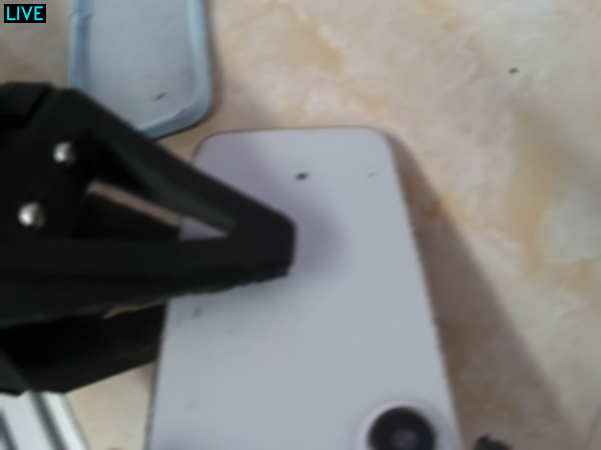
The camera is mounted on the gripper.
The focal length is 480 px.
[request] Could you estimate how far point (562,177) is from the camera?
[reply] approximately 16.1 cm
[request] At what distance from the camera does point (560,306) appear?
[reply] approximately 15.2 cm
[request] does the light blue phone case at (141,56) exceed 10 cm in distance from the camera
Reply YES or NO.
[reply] YES
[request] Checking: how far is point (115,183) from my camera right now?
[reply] approximately 13.0 cm
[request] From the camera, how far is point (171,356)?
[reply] approximately 11.0 cm
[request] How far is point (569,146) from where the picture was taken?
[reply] approximately 16.3 cm
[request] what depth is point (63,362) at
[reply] approximately 12.3 cm
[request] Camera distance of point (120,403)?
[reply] approximately 18.9 cm
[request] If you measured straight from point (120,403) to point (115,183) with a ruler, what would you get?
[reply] approximately 10.8 cm
